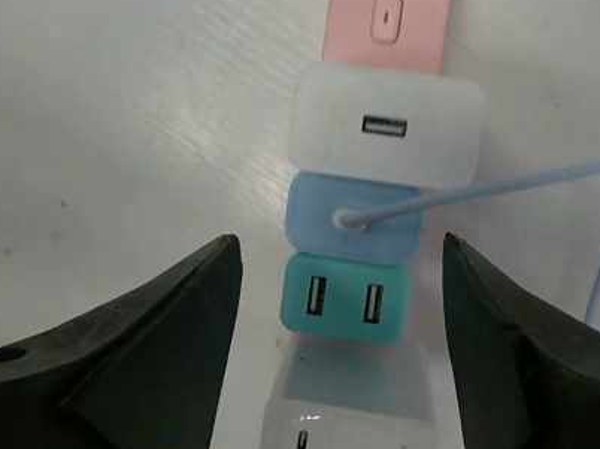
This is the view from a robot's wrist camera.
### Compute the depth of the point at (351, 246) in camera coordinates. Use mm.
Looks like 179 mm.

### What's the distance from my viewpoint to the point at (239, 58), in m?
Depth: 0.242 m.

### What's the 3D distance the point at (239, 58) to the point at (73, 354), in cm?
Straight line: 18.2 cm.

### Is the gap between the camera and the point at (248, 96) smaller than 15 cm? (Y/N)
N

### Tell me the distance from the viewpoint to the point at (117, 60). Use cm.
The point at (117, 60) sits about 25.0 cm away.

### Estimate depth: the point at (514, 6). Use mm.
Roughly 219 mm from the viewpoint.

